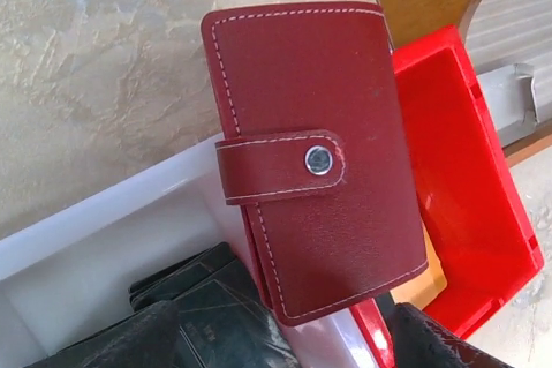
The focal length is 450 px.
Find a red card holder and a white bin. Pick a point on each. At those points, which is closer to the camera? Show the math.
Red card holder: at (314, 163), depth ~ 14.8 cm
White bin: at (45, 287), depth ~ 20.2 cm
Comparison: 14.8 < 20.2
Closer to the camera: red card holder
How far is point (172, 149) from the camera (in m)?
0.229
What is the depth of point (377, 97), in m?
0.165
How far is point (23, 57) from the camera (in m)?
0.198
